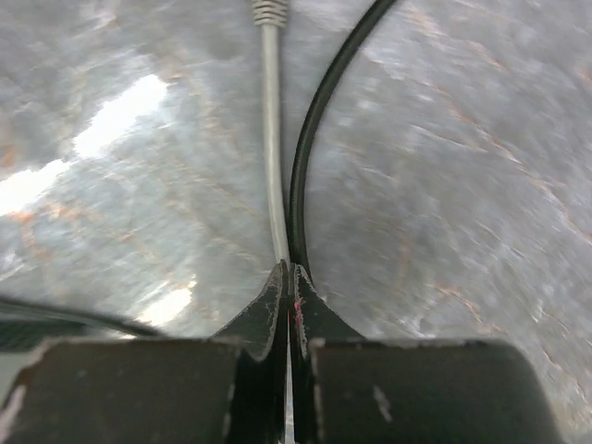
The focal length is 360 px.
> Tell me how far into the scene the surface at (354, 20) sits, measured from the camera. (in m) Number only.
0.143
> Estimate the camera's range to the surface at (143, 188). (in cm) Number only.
14.5
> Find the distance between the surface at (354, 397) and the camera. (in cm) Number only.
3.1
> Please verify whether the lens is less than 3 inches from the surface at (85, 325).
no
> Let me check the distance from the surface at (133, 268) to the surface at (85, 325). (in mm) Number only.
32
